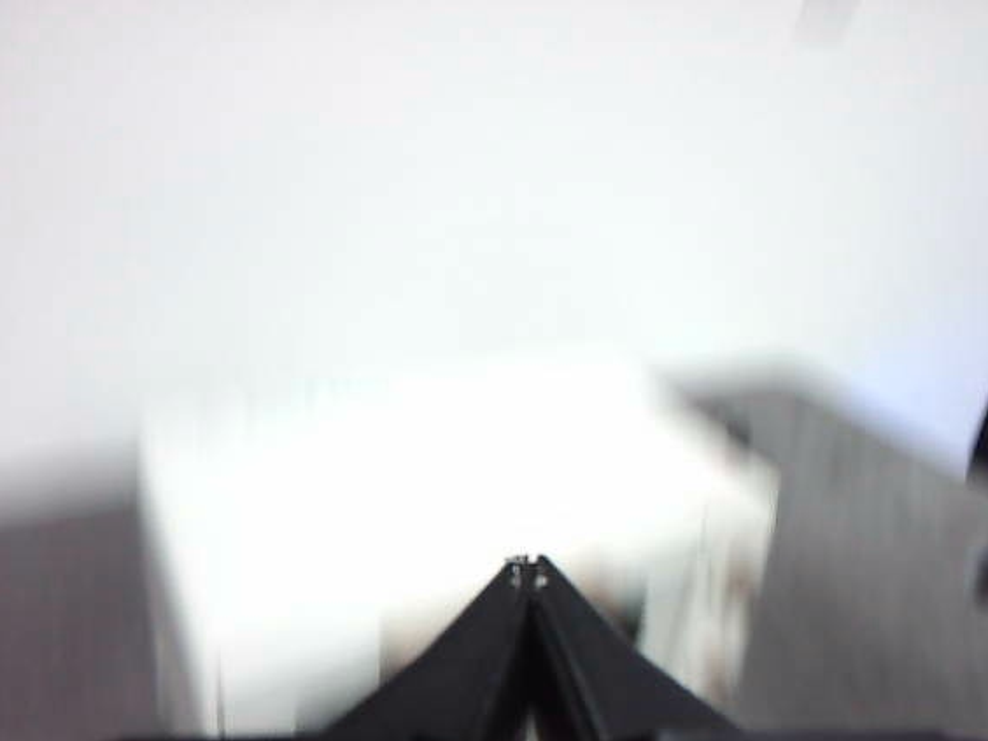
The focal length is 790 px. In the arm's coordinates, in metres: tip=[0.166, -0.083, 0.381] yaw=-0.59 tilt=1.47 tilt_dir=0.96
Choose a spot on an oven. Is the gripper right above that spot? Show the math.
Oven: pixel (465, 528)
Where the gripper would land: below the picture
Gap right in the picture ≈ -0.016 m
Gap up in the picture ≈ 0.265 m
Picture right, in the arm's axes = (cos(yaw), sin(yaw)) = (cos(-0.59), sin(-0.59)) = (0.831, -0.556)
Picture up, in the arm's axes = (-sin(yaw), cos(yaw)) = (0.556, 0.831)
Move = gap right × picture right + gap up × picture up = -0.016 × (0.831, -0.556) + 0.265 × (0.556, 0.831) = (0.134, 0.229) m
New position = tip + move = (0.166, -0.083) + (0.134, 0.229) = (0.300, 0.146) m
Length of the move = √(0.134² + 0.229²) = 0.265 m
Lined up (within 0.02 m)? 0.265 ≥ 0.02, so no
